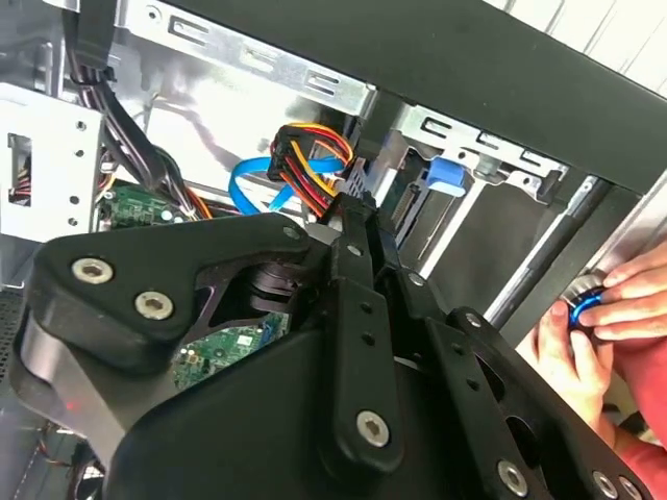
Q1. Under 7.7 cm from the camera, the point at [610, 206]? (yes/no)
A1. No

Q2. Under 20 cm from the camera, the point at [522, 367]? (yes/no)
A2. Yes

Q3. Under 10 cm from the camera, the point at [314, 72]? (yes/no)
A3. No

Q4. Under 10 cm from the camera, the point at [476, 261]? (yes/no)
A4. No

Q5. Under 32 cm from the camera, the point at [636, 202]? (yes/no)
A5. Yes

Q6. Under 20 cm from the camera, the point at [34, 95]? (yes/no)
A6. Yes

